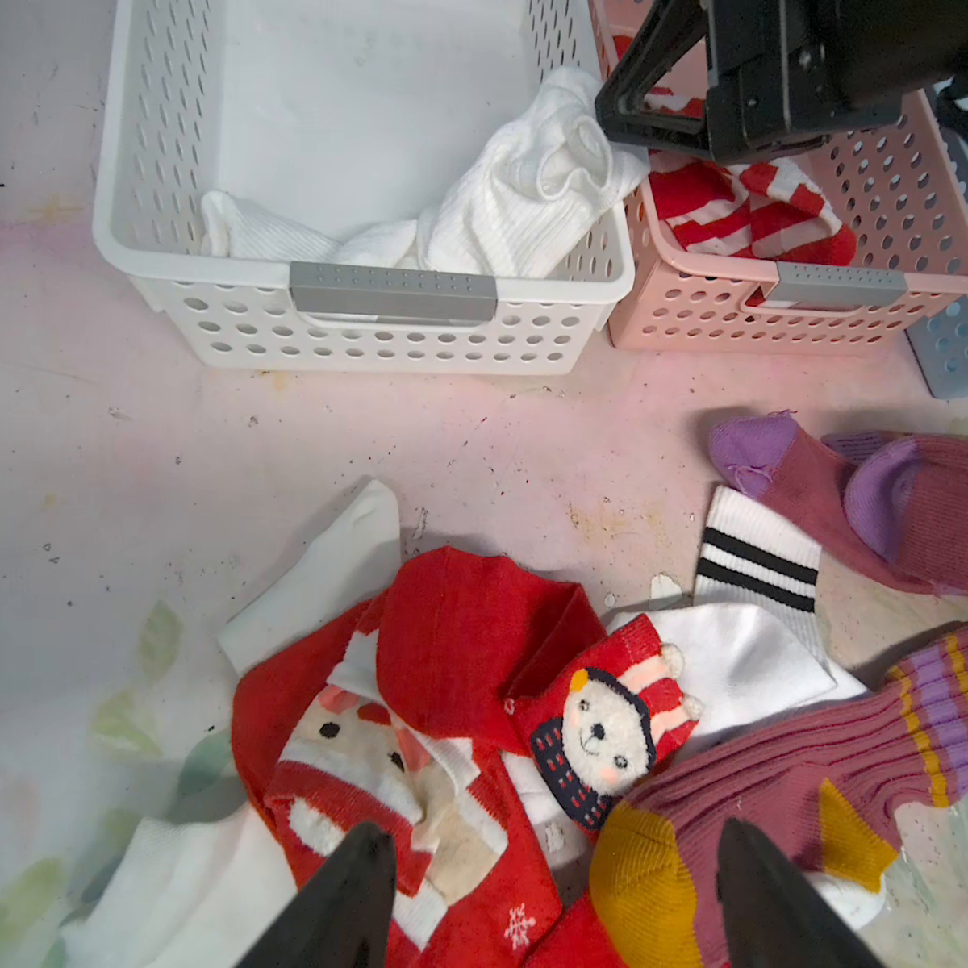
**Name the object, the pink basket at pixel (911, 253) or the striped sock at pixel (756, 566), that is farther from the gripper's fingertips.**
The pink basket

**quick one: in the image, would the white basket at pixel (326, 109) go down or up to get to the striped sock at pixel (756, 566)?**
Down

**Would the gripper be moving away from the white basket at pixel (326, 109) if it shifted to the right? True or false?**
True

